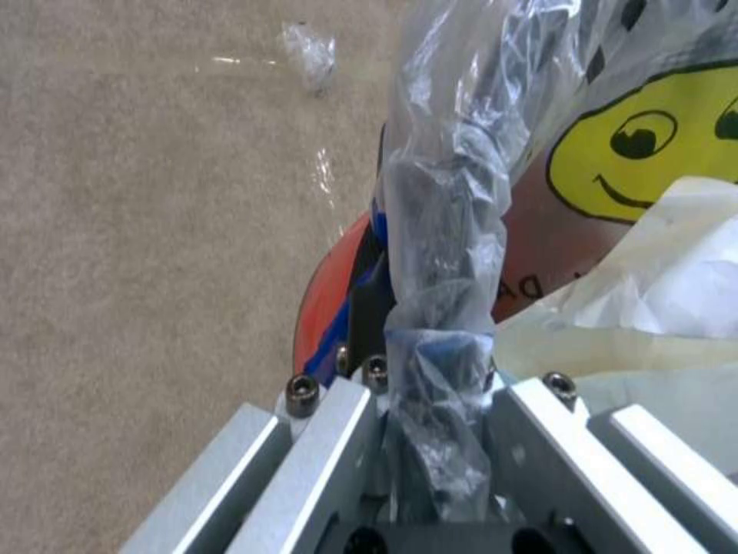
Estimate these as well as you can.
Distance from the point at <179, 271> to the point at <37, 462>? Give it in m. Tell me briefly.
About 0.197 metres apart.
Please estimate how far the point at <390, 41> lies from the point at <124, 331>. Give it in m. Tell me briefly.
Around 0.667 metres.
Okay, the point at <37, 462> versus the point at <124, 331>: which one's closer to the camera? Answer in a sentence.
It looks like the point at <37, 462> is nearer.
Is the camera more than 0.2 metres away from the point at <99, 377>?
yes
